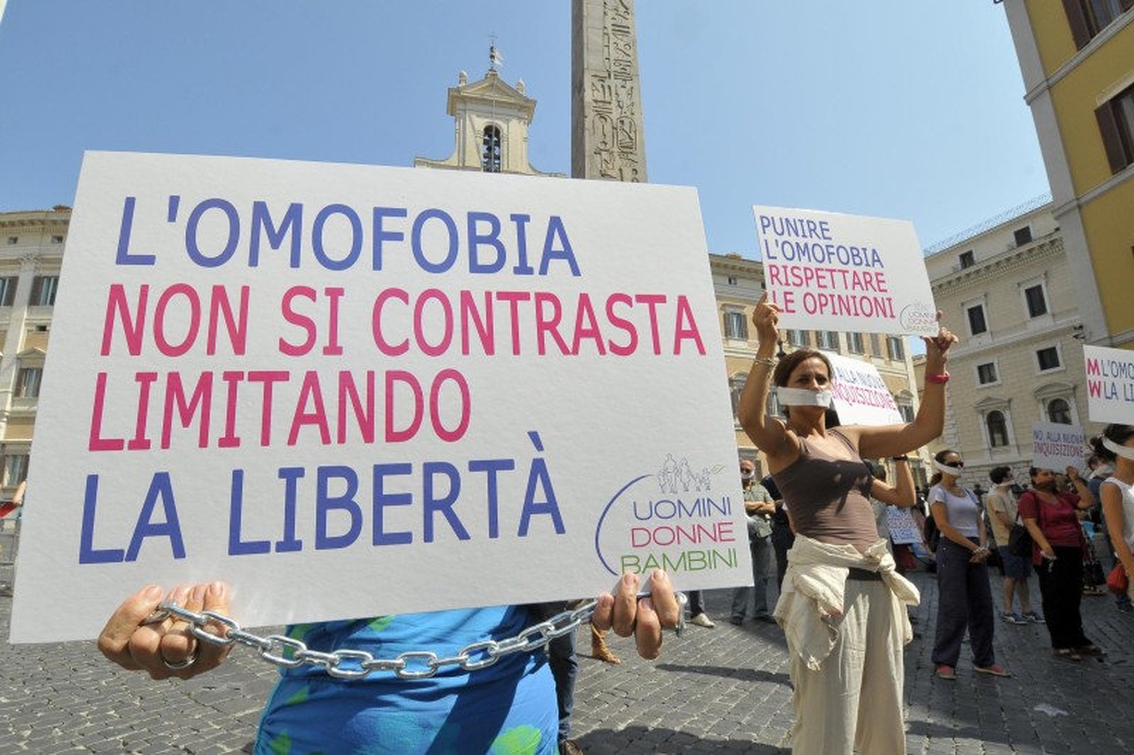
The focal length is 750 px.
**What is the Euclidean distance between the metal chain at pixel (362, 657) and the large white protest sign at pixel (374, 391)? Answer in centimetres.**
Approx. 28.0 centimetres.

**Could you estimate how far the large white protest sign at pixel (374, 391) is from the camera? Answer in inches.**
Approx. 32.9 inches.

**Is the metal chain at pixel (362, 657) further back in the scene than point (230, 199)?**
Nope.

